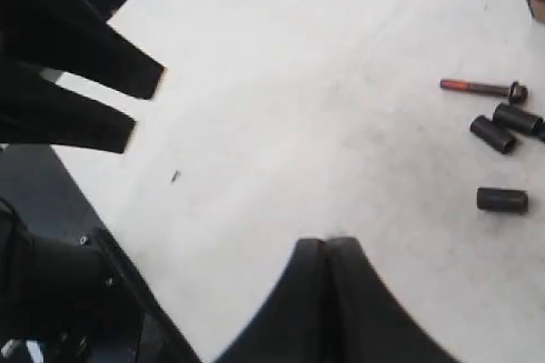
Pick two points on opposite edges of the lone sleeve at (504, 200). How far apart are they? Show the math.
Real size: about 3.7 cm
Opposite edges: (476, 198), (528, 202)
Apparent size = sqrt((528 - 476)^2 + (202 - 198)^2) = 52 px
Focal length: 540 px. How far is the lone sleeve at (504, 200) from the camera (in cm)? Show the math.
Depth = focal length * real size / apparent size = 540 * 3.7 / 52 = 38.4 cm
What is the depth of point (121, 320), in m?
0.534
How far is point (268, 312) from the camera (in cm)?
8.5
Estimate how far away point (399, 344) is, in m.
0.076
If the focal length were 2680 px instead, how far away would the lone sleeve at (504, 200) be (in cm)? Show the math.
Depth = focal length * real size / apparent size = 2680 * 3.7 / 52 = 190.7 cm
